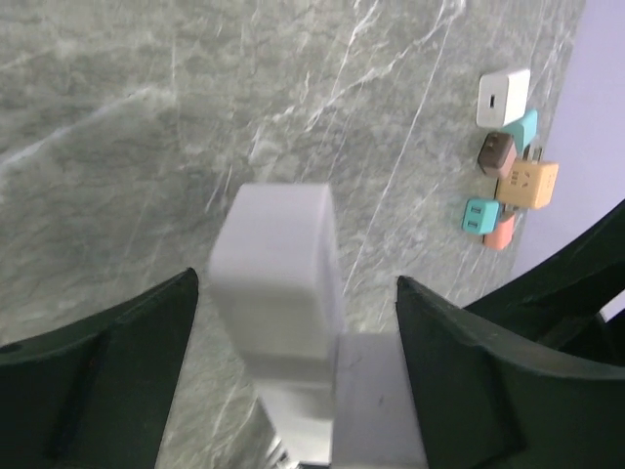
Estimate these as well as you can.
**Looking down the gripper's axis, how far ahead of the tips is the light blue plug at (480,212) in inches? Tell me briefly.**
Estimated 9.2 in.

**The white plug at (502,98) sideways from the fingers: how far in inches? Tell me briefly.**
I'd say 7.9 in right.

**Left or right: which way must the jaws travel to line up with the light blue plug at (480,212)? Tell me briefly.**
right

